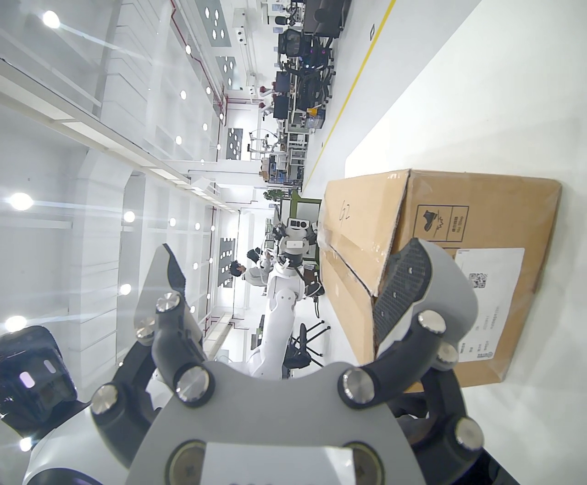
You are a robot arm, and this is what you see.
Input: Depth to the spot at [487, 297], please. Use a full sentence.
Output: From the viewpoint of this photo, the spot at [487, 297] is 21 centimeters away.
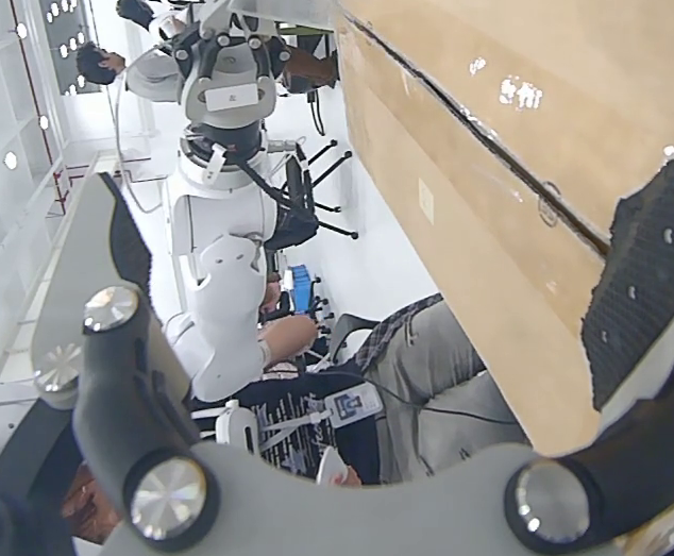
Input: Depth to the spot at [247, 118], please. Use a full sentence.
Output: From the viewpoint of this photo, the spot at [247, 118] is 39 centimeters away.
